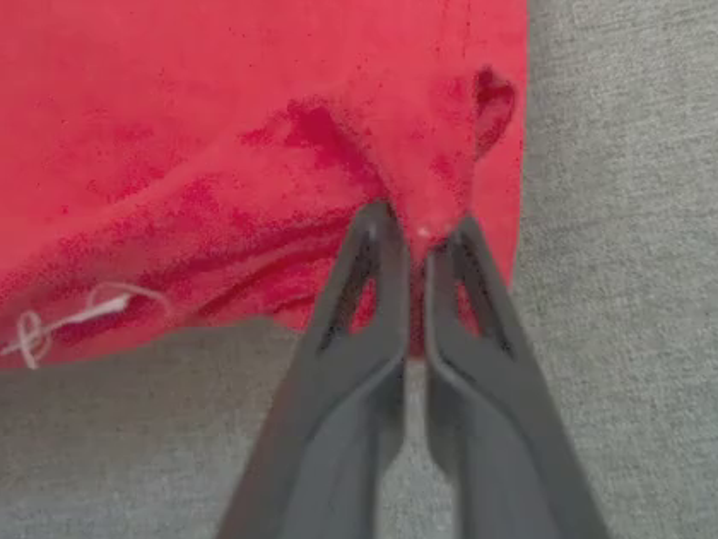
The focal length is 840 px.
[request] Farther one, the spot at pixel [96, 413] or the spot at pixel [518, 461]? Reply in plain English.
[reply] Measured from the camera, the farther of the spot at pixel [96, 413] and the spot at pixel [518, 461] is the spot at pixel [96, 413].
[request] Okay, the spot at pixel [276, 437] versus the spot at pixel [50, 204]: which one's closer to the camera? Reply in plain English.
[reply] In this photo, of the spot at pixel [276, 437] and the spot at pixel [50, 204], the one closer to the camera is the spot at pixel [276, 437].
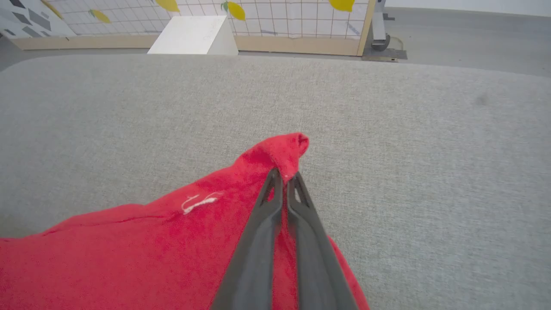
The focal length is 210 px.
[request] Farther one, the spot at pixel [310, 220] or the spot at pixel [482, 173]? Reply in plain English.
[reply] Measured from the camera, the farther of the spot at pixel [310, 220] and the spot at pixel [482, 173] is the spot at pixel [482, 173].
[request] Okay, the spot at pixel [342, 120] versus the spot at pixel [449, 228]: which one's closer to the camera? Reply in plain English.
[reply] In this photo, of the spot at pixel [342, 120] and the spot at pixel [449, 228], the one closer to the camera is the spot at pixel [449, 228].
